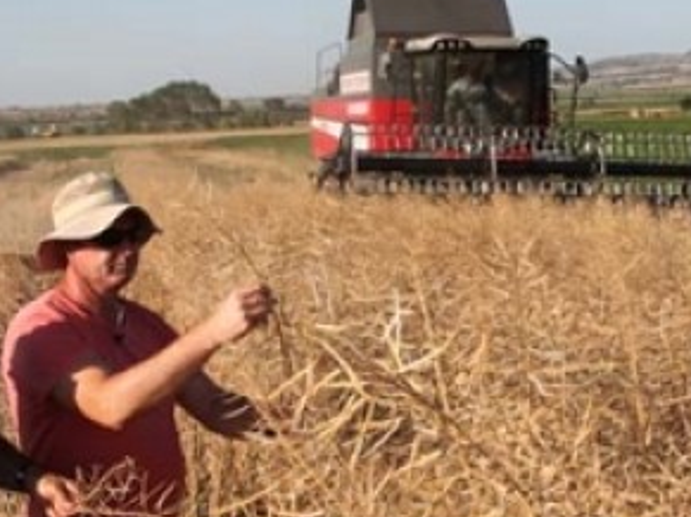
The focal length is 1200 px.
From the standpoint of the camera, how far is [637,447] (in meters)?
2.37

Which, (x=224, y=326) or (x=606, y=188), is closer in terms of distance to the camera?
(x=224, y=326)

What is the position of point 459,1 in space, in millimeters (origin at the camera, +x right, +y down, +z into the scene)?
(1816, -4083, 18906)

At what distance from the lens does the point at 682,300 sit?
4771mm

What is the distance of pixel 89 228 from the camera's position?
282 cm

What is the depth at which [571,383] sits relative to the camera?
2.20 meters

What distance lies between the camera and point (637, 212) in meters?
10.1

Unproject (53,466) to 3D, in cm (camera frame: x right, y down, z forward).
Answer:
(-69, 49, 288)

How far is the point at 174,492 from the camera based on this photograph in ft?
9.72

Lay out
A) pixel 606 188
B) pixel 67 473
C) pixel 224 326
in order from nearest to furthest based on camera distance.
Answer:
pixel 224 326, pixel 67 473, pixel 606 188

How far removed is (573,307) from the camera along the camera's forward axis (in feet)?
10.3

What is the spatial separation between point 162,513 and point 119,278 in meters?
0.57

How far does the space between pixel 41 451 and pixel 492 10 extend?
1723cm

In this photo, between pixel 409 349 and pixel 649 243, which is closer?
pixel 409 349

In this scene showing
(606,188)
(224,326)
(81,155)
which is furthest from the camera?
(81,155)

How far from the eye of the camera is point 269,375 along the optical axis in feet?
10.3

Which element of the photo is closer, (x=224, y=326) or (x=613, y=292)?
(x=224, y=326)

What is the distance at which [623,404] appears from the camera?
101 inches

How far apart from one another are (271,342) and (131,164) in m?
44.4

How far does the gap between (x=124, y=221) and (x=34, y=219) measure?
92.9 ft

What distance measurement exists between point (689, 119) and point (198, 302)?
162ft

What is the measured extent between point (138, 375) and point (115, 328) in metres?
0.37

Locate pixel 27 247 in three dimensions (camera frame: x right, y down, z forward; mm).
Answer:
(-5558, -186, 21309)
